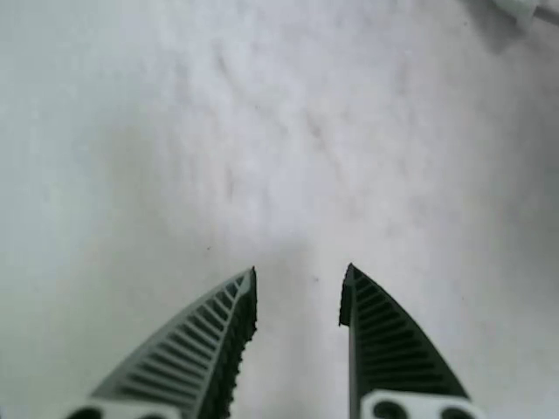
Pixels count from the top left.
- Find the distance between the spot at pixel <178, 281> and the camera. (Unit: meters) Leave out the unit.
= 0.172
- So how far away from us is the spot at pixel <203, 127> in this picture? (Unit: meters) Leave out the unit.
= 0.174
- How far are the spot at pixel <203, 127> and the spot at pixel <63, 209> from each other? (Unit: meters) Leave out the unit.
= 0.083
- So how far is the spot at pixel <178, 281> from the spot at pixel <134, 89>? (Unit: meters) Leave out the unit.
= 0.092
